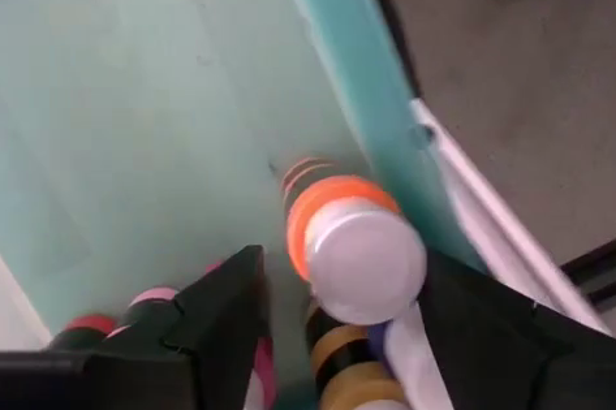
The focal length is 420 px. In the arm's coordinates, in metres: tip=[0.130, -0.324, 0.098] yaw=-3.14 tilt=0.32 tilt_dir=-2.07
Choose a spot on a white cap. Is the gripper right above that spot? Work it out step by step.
White cap: pixel (365, 246)
Spot straight below the gripper: (341, 273)
Offset right in the picture ≈ 0.002 m
Offset up in the picture ≈ 0.009 m
Picture right, in the arm's axes = (cos(yaw), sin(yaw)) = (cos(-3.14), sin(-3.14)) = (-1.000, -0.002)
Picture up, in the arm's axes = (-sin(yaw), cos(yaw)) = (0.002, -1.000)
Move = offset right × picture right + offset up × picture up = 0.002 × (-1.000, -0.002) + 0.009 × (0.002, -1.000) = (-0.002, -0.009) m
Target = tip + move = (0.130, -0.324) + (-0.002, -0.009) = (0.128, -0.333) m
Distance to move = √((-0.002)² + (-0.009)²) = 0.009 m
Lined up (within 0.02 m)? 0.009 < 0.02, so yes
